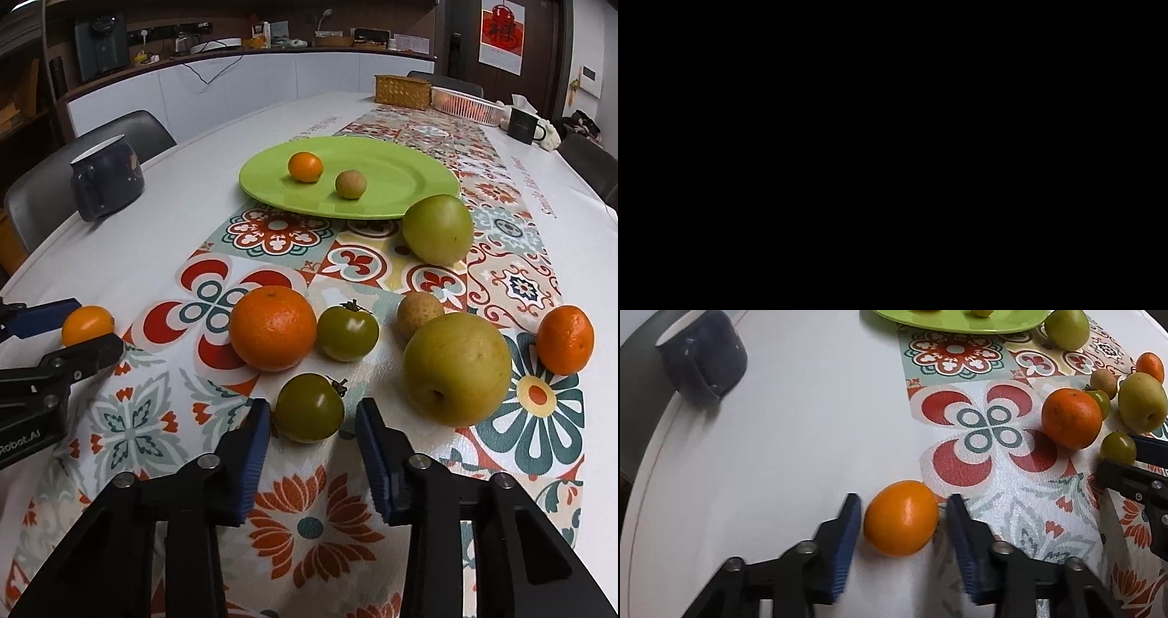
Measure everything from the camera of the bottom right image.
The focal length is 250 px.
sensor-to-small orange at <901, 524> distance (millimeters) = 99
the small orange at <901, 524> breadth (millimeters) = 36
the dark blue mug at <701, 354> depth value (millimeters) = 162
